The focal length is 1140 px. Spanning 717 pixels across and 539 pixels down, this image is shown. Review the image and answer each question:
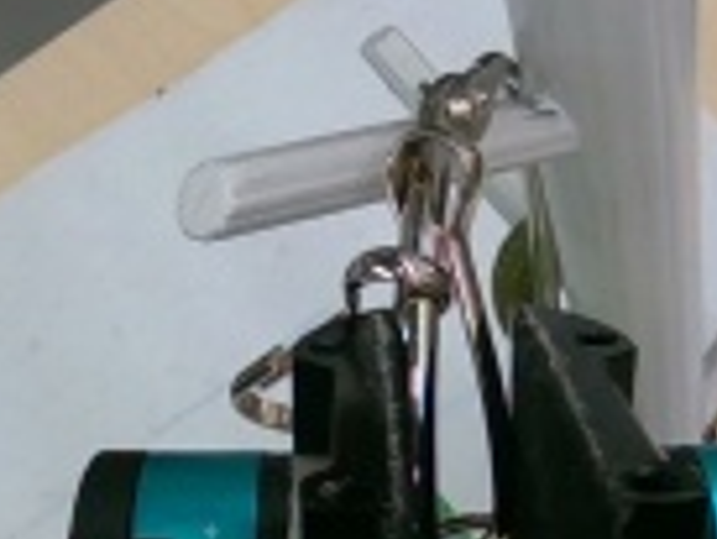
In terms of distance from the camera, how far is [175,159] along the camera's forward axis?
0.422 meters

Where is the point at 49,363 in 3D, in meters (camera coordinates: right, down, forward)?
(-0.106, 0.032, 0.385)

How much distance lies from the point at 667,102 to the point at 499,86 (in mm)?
24

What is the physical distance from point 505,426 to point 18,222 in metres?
0.351

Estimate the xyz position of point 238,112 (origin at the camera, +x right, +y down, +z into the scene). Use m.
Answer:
(-0.045, -0.057, 0.427)

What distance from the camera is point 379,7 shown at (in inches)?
17.10

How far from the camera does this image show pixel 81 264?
0.407 meters

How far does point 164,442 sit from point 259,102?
138 mm

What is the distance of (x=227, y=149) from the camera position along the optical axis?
1.370 ft

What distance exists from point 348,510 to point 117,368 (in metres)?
0.308

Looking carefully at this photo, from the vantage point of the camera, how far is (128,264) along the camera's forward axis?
400mm

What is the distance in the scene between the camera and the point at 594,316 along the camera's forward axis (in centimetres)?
16.3

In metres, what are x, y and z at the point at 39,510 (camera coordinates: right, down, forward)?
(-0.101, 0.076, 0.353)

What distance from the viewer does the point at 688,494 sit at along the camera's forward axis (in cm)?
7.6

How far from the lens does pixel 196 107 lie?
434 millimetres

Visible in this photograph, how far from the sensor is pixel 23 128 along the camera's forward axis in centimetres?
48.4

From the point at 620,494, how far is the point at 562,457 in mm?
12

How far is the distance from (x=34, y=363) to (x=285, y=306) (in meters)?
0.091
